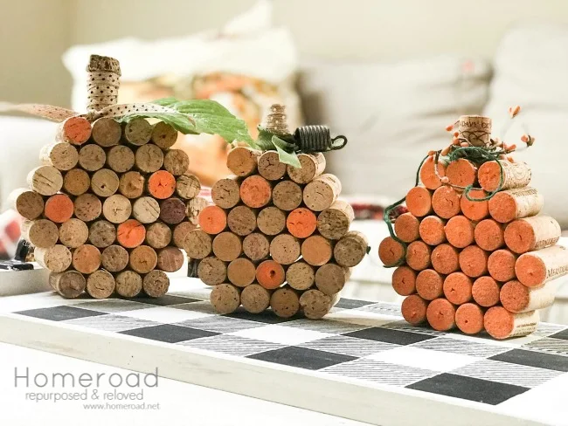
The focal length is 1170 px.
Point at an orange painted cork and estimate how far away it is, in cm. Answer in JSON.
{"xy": [532, 234], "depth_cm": 84.9}
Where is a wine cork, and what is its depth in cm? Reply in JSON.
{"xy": [509, 323], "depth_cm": 86.5}
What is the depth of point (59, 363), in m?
0.848
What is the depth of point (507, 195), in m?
0.859
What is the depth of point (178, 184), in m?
1.026
